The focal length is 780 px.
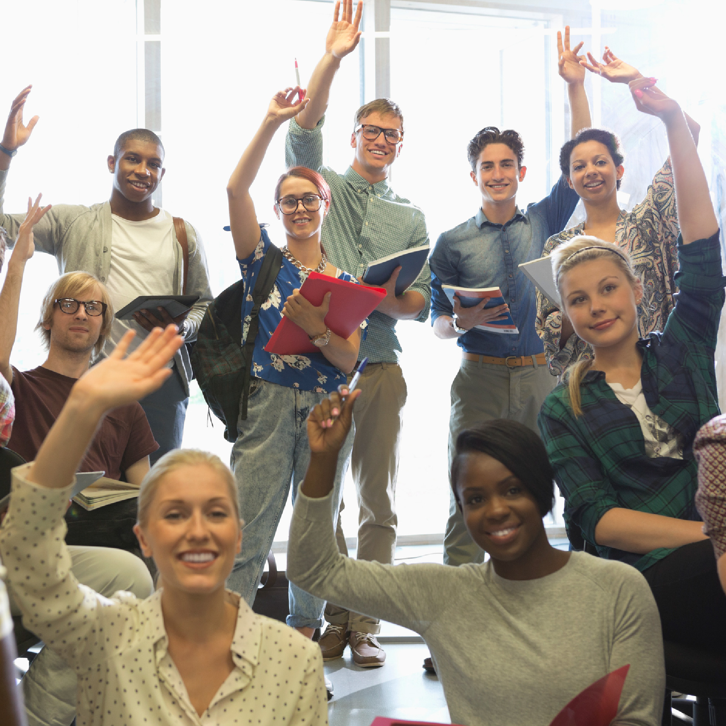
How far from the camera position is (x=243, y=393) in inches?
89.2

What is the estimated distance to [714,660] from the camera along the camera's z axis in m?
1.41

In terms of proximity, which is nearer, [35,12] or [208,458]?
[208,458]

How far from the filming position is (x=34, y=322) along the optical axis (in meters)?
3.58

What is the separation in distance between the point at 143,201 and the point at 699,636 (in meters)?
2.27

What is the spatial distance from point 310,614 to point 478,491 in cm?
124

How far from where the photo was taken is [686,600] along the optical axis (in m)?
1.44

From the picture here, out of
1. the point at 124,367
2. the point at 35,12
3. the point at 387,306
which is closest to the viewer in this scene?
the point at 124,367

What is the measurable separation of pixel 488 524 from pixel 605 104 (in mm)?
3368

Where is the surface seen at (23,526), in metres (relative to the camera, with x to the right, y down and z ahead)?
(-0.46, 0.22, 1.06)

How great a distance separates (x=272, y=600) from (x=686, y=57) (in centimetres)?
341

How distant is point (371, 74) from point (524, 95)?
0.85 metres

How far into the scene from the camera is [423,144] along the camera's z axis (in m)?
4.03

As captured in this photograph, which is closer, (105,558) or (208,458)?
(208,458)

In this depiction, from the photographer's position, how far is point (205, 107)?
368 centimetres

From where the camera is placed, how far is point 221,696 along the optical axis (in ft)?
3.82

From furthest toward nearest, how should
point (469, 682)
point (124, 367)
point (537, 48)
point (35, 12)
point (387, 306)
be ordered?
point (537, 48)
point (35, 12)
point (387, 306)
point (469, 682)
point (124, 367)

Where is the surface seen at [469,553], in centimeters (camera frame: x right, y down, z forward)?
(37, 67, 273)

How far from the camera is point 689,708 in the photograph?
2.16 m

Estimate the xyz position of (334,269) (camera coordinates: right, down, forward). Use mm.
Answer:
(-89, -290, 2428)

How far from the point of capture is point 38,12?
3.45m

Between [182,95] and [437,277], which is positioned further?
[182,95]

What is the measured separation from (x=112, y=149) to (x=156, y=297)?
160cm
